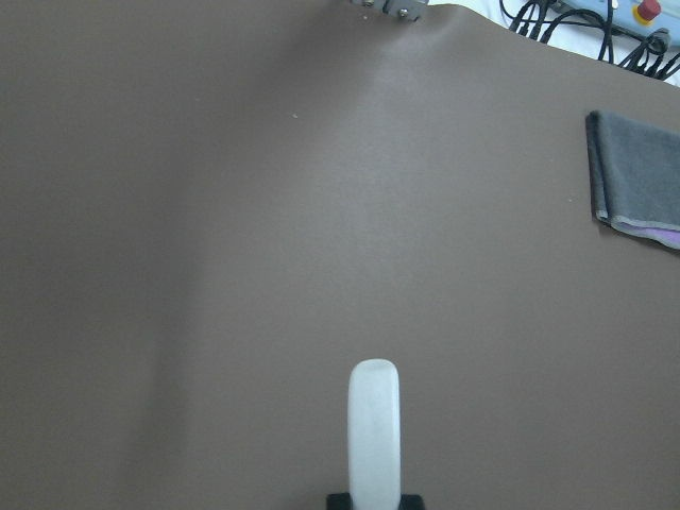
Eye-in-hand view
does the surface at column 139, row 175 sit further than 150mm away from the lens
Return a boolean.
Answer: true
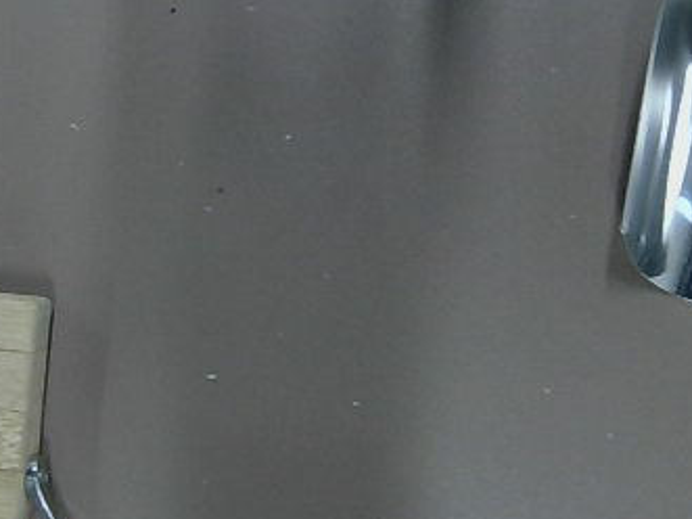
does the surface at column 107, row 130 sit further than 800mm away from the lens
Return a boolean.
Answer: false
